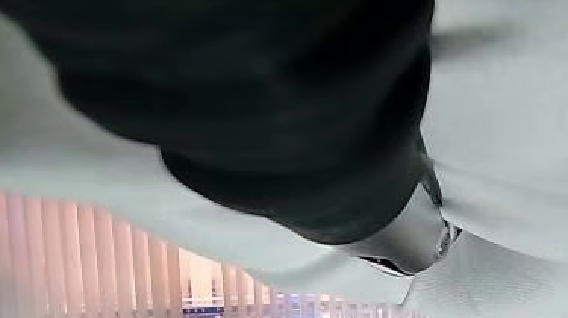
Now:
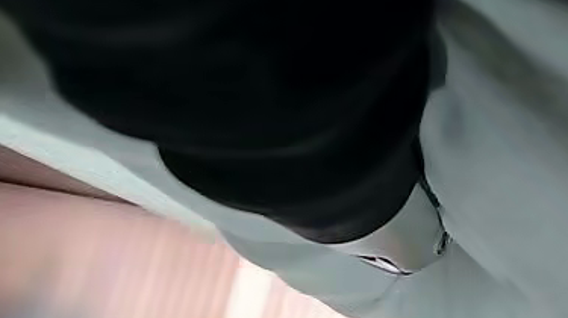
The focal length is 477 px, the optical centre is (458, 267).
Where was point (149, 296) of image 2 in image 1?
[83, 242]
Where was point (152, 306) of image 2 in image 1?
[92, 253]
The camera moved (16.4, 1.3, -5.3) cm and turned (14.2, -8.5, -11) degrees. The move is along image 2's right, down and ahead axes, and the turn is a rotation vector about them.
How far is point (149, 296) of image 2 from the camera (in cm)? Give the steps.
Match in image 1: (83, 242)
Lens distortion: small
With the camera's turn undone = (83, 242) rotated by (-14.2, 8.5, 11) degrees = (185, 299)
Disparity in x = 185 - 149 = 36 px
Pixels from centre = 185 - 458 = -273 px
Depth = (focal length × move right - pixels from centre × move ahead) / disparity = (477 × 16.4 - (-273) × (-5.3)) / 36 = (7822.8 - 1446.9) / 36 = 6375.9 / 36 = 177.1 cm
